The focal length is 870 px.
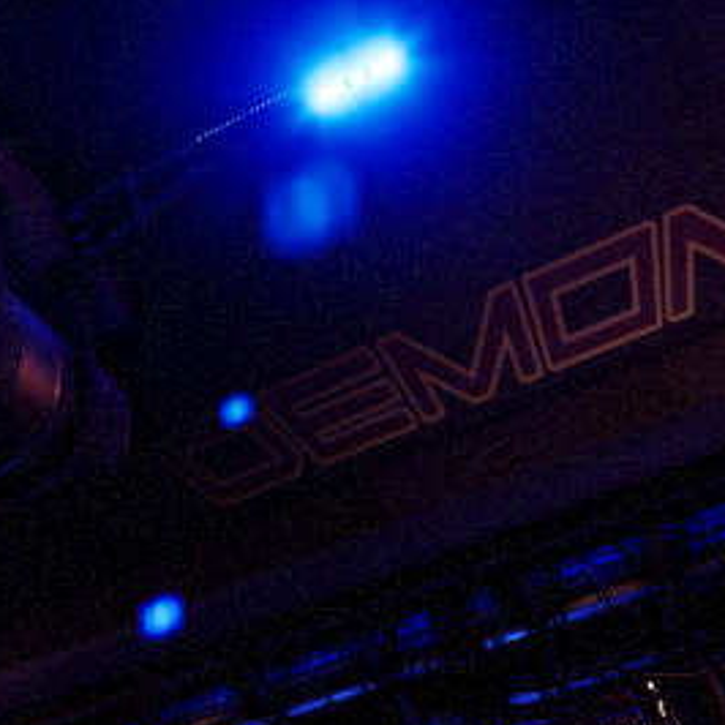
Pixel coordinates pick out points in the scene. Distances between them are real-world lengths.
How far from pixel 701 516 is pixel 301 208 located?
616cm

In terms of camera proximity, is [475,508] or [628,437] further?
[475,508]

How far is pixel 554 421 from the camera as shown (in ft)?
25.7

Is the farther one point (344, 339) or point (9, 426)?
point (344, 339)

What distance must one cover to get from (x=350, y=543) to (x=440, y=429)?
4.28 ft

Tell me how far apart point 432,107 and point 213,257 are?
8.73 feet

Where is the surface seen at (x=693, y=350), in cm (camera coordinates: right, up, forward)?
(263, 2, 787)

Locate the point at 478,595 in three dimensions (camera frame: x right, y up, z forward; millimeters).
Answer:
(1441, -3057, 11366)

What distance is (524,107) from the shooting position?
9419mm

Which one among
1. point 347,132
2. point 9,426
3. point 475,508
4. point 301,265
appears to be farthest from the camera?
point 347,132

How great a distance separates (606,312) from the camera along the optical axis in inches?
326

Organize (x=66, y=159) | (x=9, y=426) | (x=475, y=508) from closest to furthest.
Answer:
1. (x=9, y=426)
2. (x=475, y=508)
3. (x=66, y=159)

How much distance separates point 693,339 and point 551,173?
6.95ft

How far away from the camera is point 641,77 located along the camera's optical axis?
365 inches

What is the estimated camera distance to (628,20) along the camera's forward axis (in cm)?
959

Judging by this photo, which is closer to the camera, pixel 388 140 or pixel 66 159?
pixel 388 140

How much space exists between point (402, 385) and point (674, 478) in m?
3.83

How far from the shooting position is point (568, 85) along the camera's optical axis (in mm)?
9416

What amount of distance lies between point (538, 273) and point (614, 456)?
1.83 metres

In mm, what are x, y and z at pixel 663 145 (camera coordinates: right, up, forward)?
(2594, 1845, 8901)

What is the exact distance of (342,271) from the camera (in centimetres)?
904

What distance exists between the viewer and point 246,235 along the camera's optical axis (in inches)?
373

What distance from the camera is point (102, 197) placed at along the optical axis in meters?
8.20
